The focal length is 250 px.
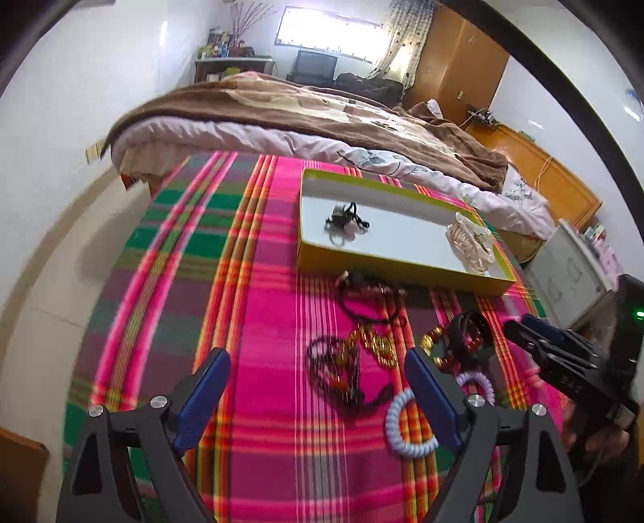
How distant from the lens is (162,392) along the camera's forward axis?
0.12 meters

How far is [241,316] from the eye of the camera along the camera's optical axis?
17.8 cm

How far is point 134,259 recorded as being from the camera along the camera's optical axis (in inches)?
7.19

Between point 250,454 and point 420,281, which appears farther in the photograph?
point 420,281

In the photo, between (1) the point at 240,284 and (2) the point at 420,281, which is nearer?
(1) the point at 240,284

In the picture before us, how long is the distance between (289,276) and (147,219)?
0.17 m

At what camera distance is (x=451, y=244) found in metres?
0.31

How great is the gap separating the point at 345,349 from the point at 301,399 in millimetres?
47

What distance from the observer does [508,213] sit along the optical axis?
0.75 metres

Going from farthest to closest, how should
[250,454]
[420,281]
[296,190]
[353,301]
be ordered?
[296,190] → [420,281] → [353,301] → [250,454]

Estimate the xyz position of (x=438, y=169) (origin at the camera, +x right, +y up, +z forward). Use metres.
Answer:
(0.425, 0.399, 0.748)

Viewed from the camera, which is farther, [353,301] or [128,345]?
[353,301]

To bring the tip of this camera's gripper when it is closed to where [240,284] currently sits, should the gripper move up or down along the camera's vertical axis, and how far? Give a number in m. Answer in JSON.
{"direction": "up", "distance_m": 0.032}

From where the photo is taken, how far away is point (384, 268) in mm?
216

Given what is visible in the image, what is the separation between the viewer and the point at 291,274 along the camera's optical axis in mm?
216

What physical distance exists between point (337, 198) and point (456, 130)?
1699 millimetres

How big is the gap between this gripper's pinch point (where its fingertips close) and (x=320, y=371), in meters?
0.04

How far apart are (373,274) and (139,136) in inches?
28.45

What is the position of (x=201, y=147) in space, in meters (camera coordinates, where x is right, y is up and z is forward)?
(-0.317, 0.362, 0.540)

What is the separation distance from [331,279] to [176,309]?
0.441 ft

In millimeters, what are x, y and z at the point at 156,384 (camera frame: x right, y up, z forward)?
(-107, -68, 127)

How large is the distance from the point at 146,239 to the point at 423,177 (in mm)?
707

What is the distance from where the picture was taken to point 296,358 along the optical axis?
6.60 inches

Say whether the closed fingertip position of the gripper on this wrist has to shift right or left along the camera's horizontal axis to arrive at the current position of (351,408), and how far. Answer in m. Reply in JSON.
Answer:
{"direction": "right", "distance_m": 0.022}

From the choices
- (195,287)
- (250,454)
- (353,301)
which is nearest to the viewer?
(250,454)

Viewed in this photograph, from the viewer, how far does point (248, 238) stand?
0.761ft

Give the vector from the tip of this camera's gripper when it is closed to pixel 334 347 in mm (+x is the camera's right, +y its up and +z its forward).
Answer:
(12, -14, 47)
